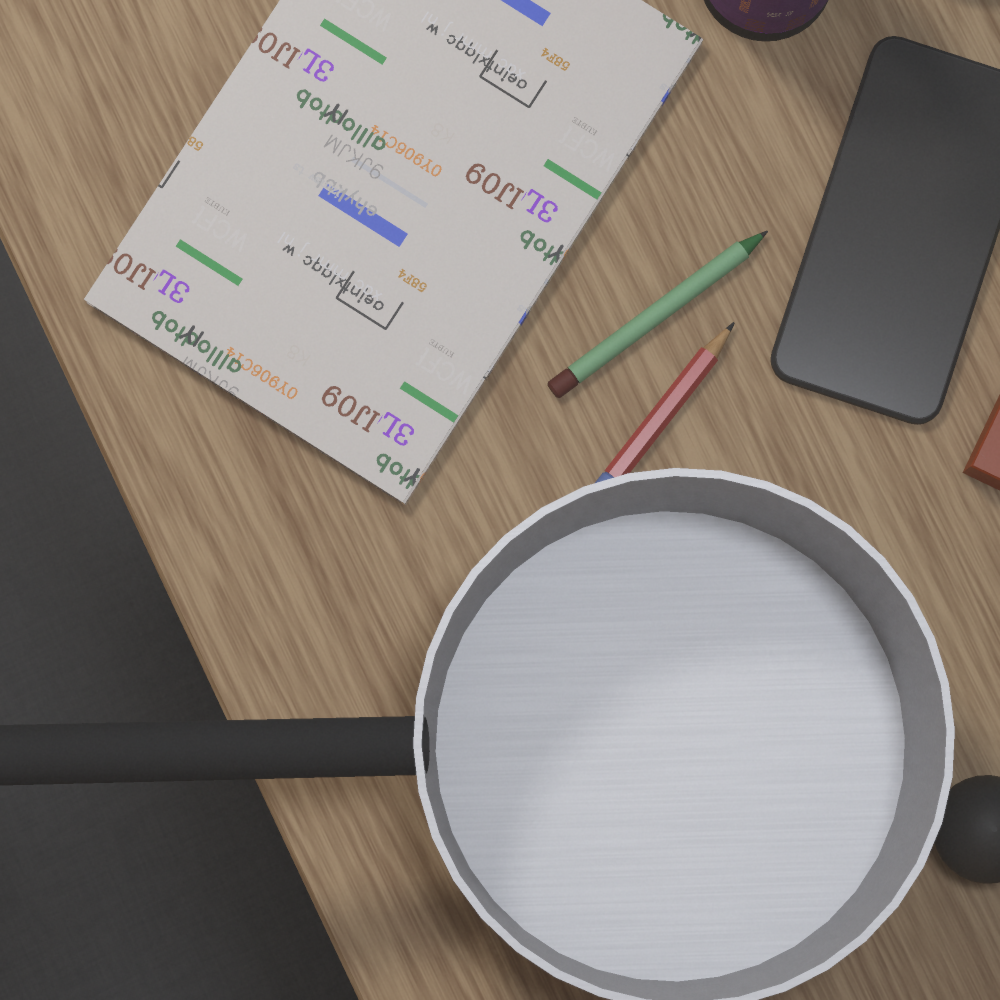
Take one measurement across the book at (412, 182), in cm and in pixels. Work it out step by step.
Actual size ≈ 15.5 cm
Opposite edges: (235, 68), (554, 273)
Apparent size = √((554 - 235)² + (273 - 68)²) = 379 px
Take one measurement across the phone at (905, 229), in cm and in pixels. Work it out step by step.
Actual size ≈ 14.9 cm
Opposite edges: (849, 402), (962, 57)
Apparent size = √((962 - 849)² + (402 - 57)²) = 363 px
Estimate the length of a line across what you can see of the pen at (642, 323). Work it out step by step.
Actual size ≈ 11.0 cm
Opposite edges: (551, 391), (767, 231)
Apparent size = √((767 - 551)² + (391 - 231)²) = 269 px
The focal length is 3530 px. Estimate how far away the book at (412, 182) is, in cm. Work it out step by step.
Distance = focal length × actual size / apparent size = 3530 × 15.5 / 379 = 144.4 cm
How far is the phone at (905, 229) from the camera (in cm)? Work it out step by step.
Distance = focal length × actual size / apparent size = 3530 × 14.9 / 363 = 144.9 cm
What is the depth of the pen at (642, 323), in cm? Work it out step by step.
Distance = focal length × actual size / apparent size = 3530 × 11.0 / 269 = 144.3 cm
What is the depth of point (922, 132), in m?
1.432
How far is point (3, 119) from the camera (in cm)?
144.2
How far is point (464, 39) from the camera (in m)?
1.434
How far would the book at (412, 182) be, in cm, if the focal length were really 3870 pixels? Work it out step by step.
Distance = focal length × actual size / apparent size = 3870 × 15.5 / 379 = 158.3 cm
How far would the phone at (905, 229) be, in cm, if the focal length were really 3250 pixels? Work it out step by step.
Distance = focal length × actual size / apparent size = 3250 × 14.9 / 363 = 133.4 cm
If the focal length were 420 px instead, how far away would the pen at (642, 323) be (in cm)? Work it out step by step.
Distance = focal length × actual size / apparent size = 420 × 11.0 / 269 = 17.2 cm
